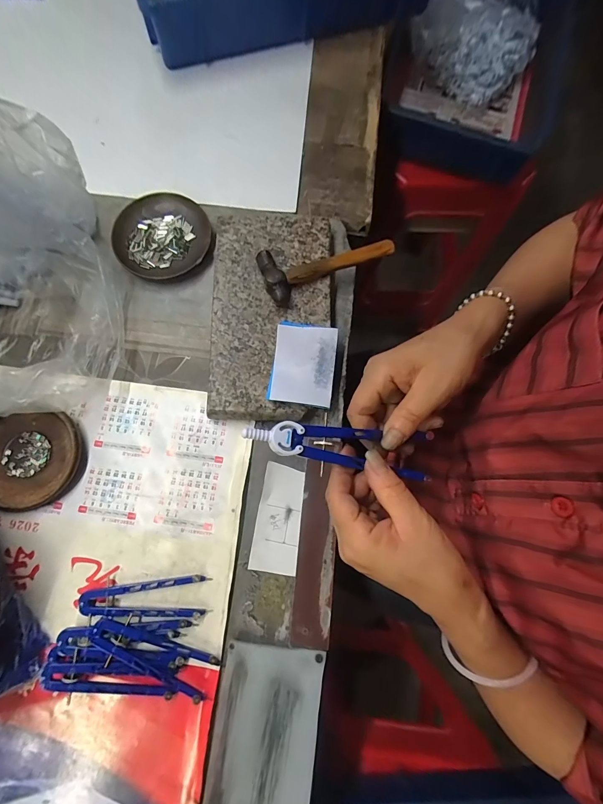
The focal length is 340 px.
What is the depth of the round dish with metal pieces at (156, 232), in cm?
41.1
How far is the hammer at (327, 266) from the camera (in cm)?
37.4
